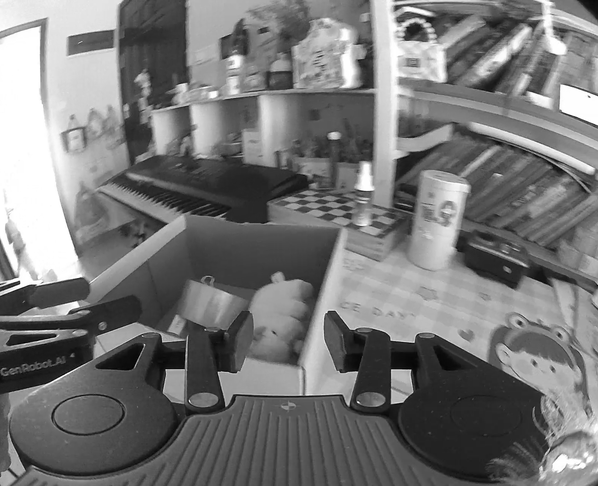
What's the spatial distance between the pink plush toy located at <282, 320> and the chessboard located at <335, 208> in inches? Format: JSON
{"answer_in": 14.6}
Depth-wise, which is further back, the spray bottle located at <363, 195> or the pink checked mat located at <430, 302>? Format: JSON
{"answer": "spray bottle"}
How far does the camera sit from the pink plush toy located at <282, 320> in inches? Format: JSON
{"answer_in": 10.3}
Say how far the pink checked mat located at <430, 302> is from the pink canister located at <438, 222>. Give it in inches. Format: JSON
{"answer_in": 5.1}
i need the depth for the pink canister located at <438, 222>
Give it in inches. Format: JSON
{"answer_in": 16.6}
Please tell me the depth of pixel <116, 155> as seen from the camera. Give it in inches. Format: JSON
{"answer_in": 78.7}
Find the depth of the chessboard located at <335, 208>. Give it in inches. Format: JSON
{"answer_in": 23.2}
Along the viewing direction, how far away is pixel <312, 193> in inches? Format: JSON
{"answer_in": 26.5}
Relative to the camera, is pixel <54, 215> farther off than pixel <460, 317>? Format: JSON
{"answer": true}
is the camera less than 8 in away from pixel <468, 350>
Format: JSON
{"answer": false}
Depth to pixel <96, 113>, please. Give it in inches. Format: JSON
{"answer_in": 68.5}
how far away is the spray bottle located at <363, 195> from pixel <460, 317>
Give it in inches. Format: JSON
{"answer_in": 10.2}
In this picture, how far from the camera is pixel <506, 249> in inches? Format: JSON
{"answer_in": 16.1}
